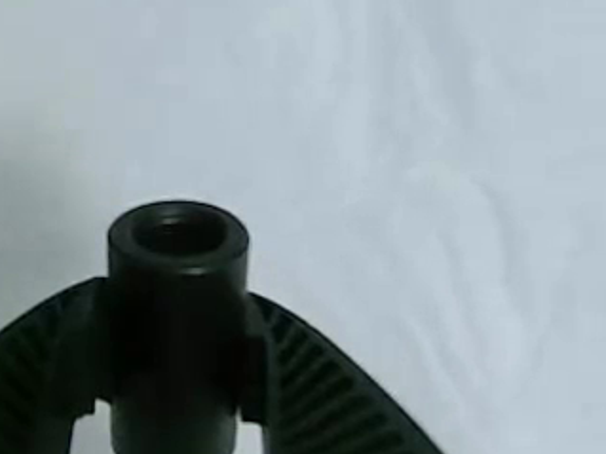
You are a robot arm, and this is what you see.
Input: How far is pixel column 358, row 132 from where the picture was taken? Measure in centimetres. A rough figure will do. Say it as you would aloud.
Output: nineteen centimetres
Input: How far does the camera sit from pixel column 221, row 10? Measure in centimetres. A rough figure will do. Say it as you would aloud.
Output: nineteen centimetres
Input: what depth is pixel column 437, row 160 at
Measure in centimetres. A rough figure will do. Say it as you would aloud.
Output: nineteen centimetres
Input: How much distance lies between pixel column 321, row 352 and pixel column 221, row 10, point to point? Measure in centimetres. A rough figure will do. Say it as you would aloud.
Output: nine centimetres
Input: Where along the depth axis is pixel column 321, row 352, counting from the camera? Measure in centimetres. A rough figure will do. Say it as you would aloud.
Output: twelve centimetres
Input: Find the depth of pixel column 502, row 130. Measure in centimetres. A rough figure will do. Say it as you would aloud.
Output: nineteen centimetres
